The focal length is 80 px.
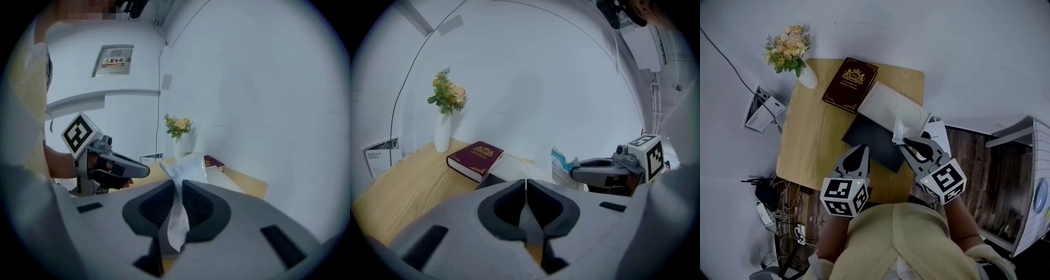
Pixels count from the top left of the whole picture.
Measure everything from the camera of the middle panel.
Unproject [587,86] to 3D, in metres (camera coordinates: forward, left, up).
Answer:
(0.467, -0.465, 0.398)

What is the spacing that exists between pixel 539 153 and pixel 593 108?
0.56 metres

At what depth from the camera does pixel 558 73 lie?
1.389ft

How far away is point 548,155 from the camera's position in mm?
538

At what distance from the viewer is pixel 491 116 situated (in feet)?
1.41

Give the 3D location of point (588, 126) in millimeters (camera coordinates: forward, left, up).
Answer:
(539, -486, 106)

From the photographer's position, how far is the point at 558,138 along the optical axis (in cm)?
52.0

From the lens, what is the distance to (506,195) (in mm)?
64

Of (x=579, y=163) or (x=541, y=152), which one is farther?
(x=541, y=152)

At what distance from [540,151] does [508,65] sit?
562mm

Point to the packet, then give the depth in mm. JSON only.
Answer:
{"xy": [560, 167], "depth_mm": 153}

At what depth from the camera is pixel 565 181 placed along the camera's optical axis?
147 millimetres

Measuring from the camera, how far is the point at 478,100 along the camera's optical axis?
1.308 ft

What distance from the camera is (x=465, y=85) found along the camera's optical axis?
0.36 meters

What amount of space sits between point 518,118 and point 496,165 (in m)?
0.29

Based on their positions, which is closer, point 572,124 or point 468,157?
point 468,157

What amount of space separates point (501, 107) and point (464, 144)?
298 mm

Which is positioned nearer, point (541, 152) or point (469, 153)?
point (469, 153)
